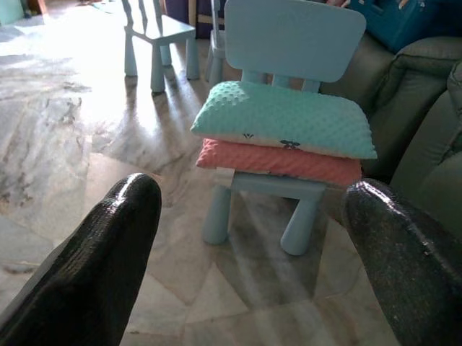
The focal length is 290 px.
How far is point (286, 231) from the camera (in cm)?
95.8
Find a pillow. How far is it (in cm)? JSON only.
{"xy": [242, 112], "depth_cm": 73.6}
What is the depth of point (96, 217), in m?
0.072
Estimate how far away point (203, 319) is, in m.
0.824
